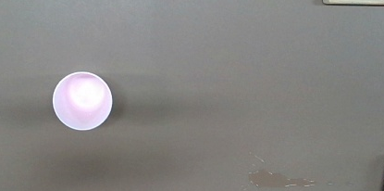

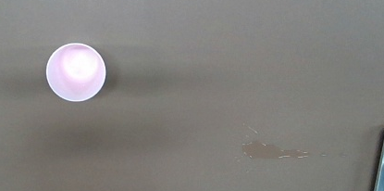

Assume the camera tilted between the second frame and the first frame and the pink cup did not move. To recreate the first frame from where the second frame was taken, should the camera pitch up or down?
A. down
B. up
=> B
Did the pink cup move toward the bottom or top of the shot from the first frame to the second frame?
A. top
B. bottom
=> A
